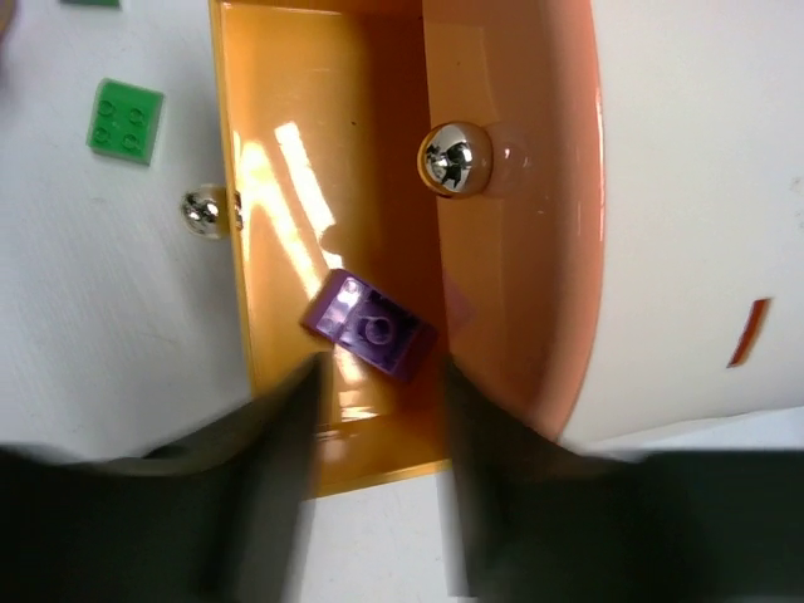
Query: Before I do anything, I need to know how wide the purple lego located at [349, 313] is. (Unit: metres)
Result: It's about 0.030 metres across.
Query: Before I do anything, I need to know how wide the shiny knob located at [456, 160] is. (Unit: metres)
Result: It's about 0.021 metres across.
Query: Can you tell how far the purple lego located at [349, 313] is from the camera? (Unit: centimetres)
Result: The camera is 22.8 centimetres from the purple lego located at [349, 313].
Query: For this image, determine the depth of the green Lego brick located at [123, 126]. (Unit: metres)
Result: It's about 0.292 metres away.
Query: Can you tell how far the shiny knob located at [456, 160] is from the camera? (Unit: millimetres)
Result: The shiny knob located at [456, 160] sits about 139 millimetres away.
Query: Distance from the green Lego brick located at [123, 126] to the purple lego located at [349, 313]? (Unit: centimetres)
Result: Close to 19.2 centimetres.
